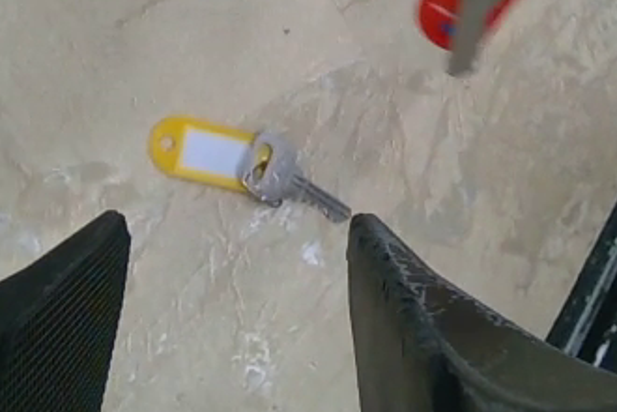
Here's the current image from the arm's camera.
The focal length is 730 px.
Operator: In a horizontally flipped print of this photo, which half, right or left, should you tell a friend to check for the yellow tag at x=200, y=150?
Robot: right
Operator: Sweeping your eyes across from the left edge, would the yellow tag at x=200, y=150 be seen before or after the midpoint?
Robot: before
